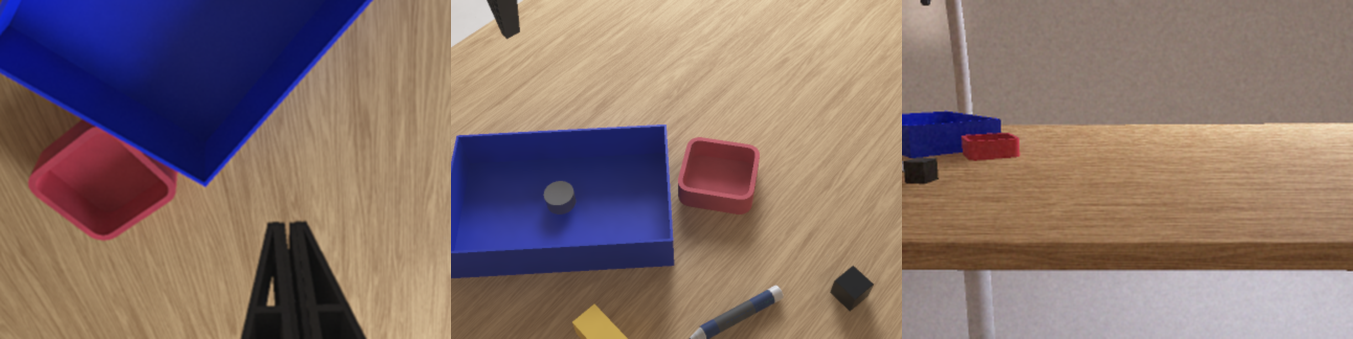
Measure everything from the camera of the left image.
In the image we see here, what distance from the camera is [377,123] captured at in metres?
0.472

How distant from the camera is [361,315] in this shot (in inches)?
25.11

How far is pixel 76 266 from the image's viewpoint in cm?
57.6

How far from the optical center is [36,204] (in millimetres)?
522

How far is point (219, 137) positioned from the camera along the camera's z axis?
0.452 m

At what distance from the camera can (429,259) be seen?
0.580 m
